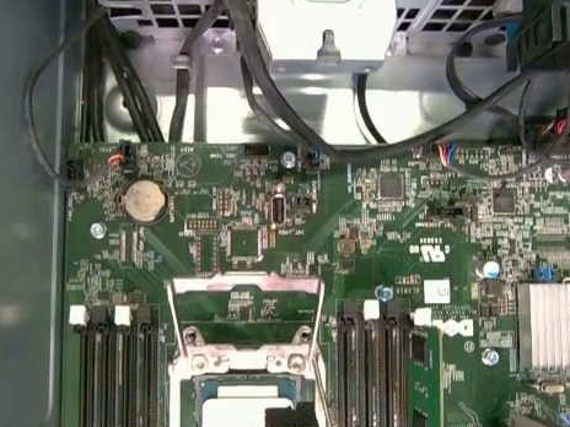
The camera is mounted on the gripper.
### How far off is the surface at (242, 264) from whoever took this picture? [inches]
9.5 in.

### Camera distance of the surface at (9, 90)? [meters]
0.188 m.

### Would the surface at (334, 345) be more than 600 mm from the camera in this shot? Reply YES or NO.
NO.

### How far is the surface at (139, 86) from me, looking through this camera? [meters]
0.253 m.

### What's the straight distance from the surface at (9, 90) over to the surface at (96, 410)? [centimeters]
15.0 cm.

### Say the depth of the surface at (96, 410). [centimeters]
22.7 cm.

